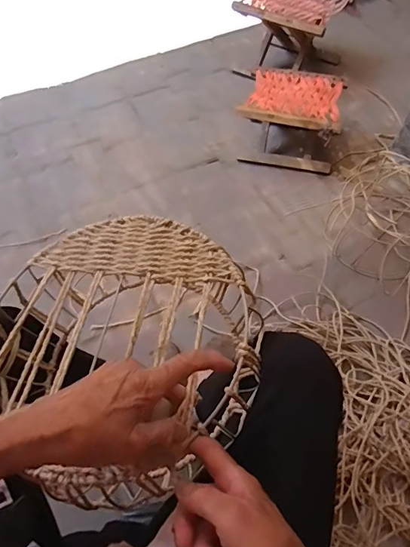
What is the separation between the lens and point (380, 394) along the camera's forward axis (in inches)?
34.40

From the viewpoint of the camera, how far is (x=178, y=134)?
143.4 centimetres

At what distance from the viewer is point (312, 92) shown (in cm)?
119.8

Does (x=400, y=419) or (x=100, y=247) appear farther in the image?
(x=400, y=419)

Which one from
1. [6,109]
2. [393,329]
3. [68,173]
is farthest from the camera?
[6,109]

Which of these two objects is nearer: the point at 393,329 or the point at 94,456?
the point at 94,456

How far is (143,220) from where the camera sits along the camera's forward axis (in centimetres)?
50.2

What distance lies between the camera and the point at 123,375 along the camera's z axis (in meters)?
0.32

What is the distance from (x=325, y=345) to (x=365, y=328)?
123mm

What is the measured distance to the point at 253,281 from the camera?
1.05 meters

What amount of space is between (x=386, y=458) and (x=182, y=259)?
596mm

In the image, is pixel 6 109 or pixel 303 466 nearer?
pixel 303 466

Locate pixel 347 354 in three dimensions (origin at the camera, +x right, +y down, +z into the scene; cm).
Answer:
(32.2, 18.1, 93.8)

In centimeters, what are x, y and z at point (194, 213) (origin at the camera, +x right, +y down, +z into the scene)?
(-2.9, -17.3, 123.9)

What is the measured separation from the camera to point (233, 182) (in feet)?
4.19

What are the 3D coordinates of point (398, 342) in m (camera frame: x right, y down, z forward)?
(0.450, 0.161, 0.965)

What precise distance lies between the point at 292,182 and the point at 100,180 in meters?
0.58

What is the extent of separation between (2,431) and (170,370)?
0.12m

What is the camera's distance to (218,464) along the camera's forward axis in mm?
340

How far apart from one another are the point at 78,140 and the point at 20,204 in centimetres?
28.1

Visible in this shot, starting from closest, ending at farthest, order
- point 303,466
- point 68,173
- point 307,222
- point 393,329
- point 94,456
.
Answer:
point 94,456, point 303,466, point 393,329, point 307,222, point 68,173

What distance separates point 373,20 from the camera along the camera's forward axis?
1.78 meters

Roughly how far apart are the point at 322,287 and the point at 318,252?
0.410 feet
